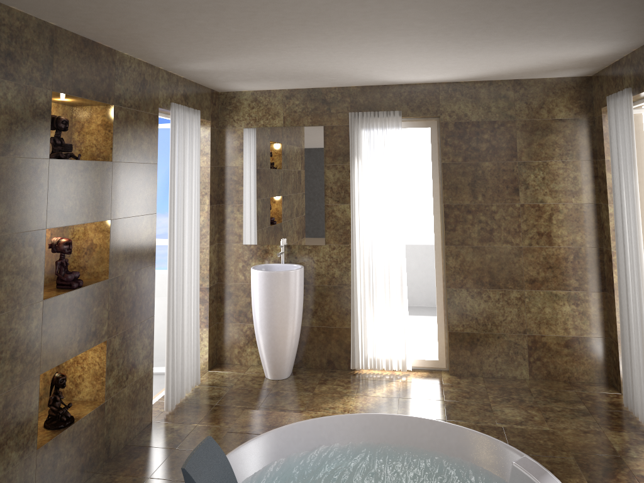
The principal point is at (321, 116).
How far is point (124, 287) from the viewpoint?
349 cm

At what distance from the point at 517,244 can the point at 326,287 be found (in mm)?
1695

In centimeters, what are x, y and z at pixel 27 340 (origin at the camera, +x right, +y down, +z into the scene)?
(-142, 109, 263)

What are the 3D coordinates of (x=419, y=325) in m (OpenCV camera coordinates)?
(1.12, 2.39, 6.22)

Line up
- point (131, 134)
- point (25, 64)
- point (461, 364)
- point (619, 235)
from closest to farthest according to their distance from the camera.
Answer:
point (25, 64) → point (131, 134) → point (619, 235) → point (461, 364)

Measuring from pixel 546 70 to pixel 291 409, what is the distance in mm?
3240

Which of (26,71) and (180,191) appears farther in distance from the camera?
(180,191)

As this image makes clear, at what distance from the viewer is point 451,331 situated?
4.61m

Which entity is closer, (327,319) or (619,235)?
(619,235)

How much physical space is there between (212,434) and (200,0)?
2826 millimetres

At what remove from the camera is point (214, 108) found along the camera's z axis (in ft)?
16.7

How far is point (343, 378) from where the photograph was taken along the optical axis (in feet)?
14.9

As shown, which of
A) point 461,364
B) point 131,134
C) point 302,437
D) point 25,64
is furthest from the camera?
point 461,364

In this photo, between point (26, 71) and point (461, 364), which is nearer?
point (26, 71)

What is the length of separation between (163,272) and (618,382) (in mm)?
3822

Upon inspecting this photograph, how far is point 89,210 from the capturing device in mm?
3150

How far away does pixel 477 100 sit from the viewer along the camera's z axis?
4.77m

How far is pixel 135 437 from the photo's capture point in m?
3.55

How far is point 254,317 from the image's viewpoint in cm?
458

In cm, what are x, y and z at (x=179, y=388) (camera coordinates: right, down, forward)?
(-106, 203, 404)

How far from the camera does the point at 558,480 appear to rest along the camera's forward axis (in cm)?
261

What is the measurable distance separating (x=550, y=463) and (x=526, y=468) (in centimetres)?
31

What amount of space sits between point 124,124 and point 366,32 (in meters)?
1.69
